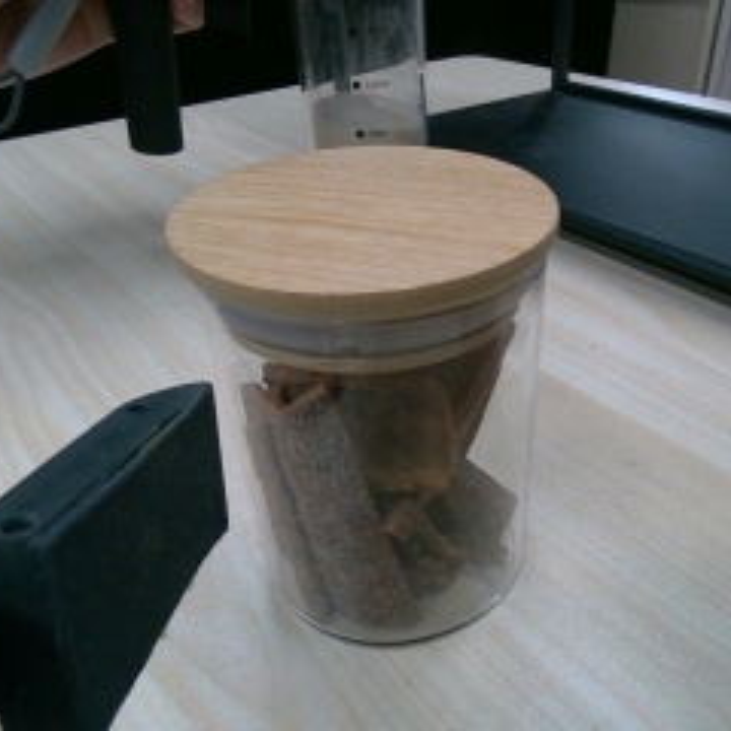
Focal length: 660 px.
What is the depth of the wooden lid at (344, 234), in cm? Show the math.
Physical size ~ 6.3 cm
Opposite edges: (169, 234), (552, 234)
Apparent size = 552 - 169 = 383 px
Depth = focal length * physical size / apparent size = 660 * 6.3 / 383 = 10.9 cm
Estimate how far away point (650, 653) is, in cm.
14.1
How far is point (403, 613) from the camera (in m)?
0.137
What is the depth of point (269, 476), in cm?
12.4
